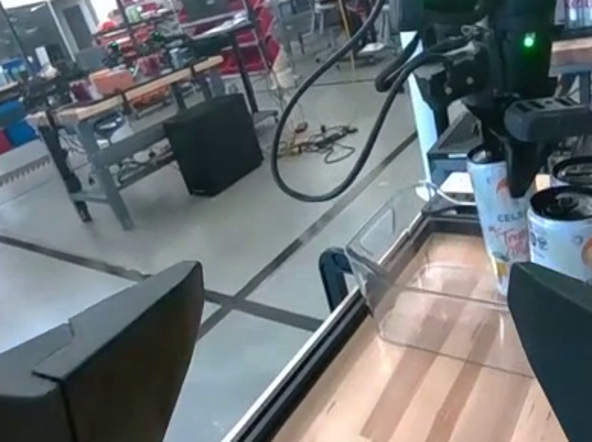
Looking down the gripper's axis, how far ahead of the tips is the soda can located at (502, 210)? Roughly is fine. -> 31cm
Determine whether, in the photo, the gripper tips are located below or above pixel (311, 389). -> above
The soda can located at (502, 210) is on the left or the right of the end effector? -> right
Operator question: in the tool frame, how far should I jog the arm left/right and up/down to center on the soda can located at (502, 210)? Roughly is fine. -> 15cm to the right / 10cm down
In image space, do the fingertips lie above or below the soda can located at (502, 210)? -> below
